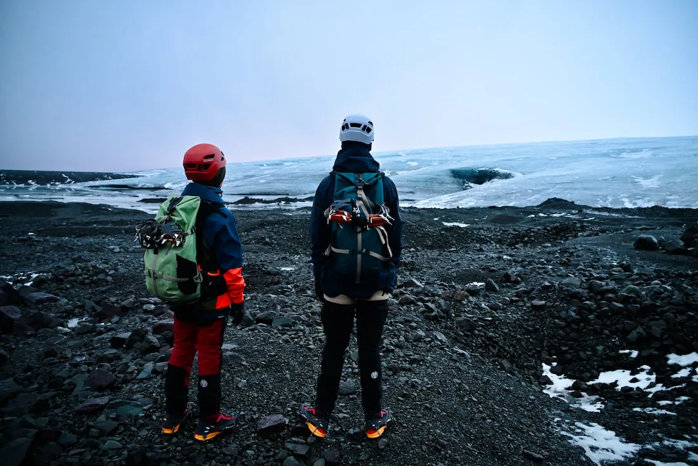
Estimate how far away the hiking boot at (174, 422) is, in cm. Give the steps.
Opposite edges: (189, 406), (169, 434)
Actual span: about 22.4 cm
Span in the image = sqrt((189 - 169)^2 + (434 - 406)^2) = 34 px
Focal length: about 470 px
Depth = focal length * actual span / span in the image = 470 * 22.4 / 34 = 309.6 cm
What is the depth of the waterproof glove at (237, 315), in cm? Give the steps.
Opposite edges: (235, 303), (237, 325)
Actual span: about 12.8 cm
Span in the image = sqrt((237 - 235)^2 + (325 - 303)^2) = 22 px
Depth = focal length * actual span / span in the image = 470 * 12.8 / 22 = 273.5 cm
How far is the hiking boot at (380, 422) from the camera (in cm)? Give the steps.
Opposite edges: (365, 433), (391, 416)
Actual span: about 19.6 cm
Span in the image = sqrt((391 - 365)^2 + (433 - 416)^2) = 31 px
Depth = focal length * actual span / span in the image = 470 * 19.6 / 31 = 297.2 cm
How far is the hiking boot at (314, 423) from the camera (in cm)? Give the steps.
Opposite edges: (300, 409), (327, 433)
Actual span: about 22.6 cm
Span in the image = sqrt((327 - 300)^2 + (433 - 409)^2) = 36 px
Depth = focal length * actual span / span in the image = 470 * 22.6 / 36 = 295.1 cm
